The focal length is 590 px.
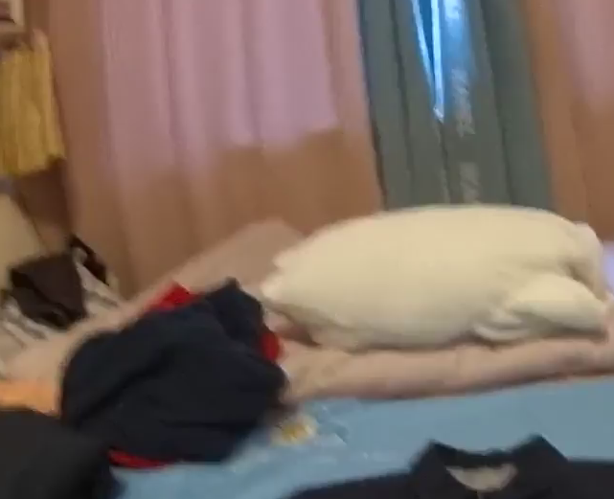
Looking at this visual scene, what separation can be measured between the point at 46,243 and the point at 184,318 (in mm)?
1229

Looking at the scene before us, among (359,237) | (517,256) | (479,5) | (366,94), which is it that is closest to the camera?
(517,256)

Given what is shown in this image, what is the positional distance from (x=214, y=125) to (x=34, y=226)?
0.686 m

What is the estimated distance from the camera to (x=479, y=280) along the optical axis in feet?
2.587

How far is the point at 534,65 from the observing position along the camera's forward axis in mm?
1354

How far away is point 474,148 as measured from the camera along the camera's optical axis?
146.8 centimetres

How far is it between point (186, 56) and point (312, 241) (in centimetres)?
96.5

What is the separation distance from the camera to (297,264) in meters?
0.946

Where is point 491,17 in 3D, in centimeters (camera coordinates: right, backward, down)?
(42.0, -135.6, -59.7)

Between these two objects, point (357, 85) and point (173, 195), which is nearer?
point (357, 85)

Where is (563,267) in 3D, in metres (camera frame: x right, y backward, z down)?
(0.348, -0.753, 0.019)

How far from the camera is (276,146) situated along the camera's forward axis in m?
1.638

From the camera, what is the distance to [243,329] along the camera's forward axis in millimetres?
895

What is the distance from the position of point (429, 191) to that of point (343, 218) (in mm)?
247

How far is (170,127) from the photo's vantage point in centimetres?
170.9

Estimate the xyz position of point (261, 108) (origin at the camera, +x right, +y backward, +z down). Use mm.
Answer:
(-139, -1628, -392)

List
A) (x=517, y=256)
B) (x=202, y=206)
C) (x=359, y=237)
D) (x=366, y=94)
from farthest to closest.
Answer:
(x=202, y=206)
(x=366, y=94)
(x=359, y=237)
(x=517, y=256)

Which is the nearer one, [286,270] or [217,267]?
[286,270]

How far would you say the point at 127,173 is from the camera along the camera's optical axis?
1.748 m

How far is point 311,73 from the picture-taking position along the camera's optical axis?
1.562 metres

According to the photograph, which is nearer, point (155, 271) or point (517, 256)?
point (517, 256)

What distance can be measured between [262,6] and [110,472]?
1252 mm

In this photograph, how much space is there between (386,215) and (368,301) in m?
0.142
